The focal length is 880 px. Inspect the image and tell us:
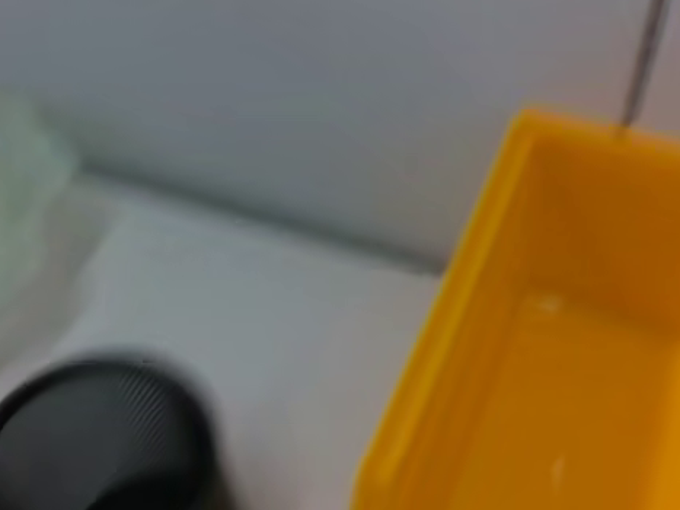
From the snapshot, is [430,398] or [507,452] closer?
[430,398]

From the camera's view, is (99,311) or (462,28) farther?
(99,311)

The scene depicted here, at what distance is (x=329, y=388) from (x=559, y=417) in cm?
10.7

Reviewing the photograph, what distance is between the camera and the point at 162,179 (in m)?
0.49

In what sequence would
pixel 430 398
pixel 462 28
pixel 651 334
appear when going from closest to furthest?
pixel 430 398 → pixel 462 28 → pixel 651 334

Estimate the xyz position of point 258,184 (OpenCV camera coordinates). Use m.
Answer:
(-0.043, -0.038, 0.467)

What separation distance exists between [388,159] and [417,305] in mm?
81

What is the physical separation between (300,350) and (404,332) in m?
0.05

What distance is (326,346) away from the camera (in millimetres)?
439

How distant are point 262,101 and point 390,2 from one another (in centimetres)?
8.9

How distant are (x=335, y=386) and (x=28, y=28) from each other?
234 mm

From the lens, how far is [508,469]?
390mm

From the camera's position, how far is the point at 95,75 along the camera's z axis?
1.469 ft

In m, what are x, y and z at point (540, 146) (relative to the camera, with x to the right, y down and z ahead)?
(0.088, -0.048, 0.387)

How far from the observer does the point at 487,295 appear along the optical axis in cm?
36.1

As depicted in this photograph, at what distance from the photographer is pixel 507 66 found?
360 millimetres

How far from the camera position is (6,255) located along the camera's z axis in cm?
47.0

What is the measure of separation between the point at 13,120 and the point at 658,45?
330 mm

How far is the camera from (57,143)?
1.600 ft

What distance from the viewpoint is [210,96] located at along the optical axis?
43.0 cm

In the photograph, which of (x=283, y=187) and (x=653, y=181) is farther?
(x=283, y=187)

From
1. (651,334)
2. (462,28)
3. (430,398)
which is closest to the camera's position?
(430,398)

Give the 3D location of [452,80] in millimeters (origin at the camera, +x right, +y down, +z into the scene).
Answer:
(47, -74, 373)
